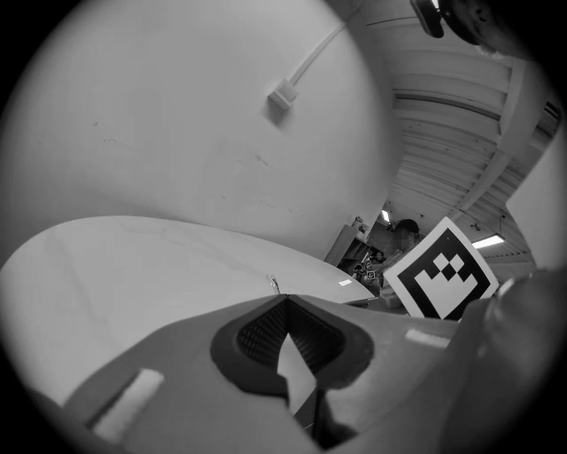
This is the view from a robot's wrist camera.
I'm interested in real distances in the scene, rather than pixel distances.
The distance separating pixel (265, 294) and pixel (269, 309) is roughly 10 inches.
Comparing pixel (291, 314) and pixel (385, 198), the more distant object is pixel (385, 198).
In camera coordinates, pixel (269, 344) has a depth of 3 inches.
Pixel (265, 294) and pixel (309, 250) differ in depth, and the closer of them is pixel (265, 294).
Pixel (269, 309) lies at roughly 3 inches from the camera.
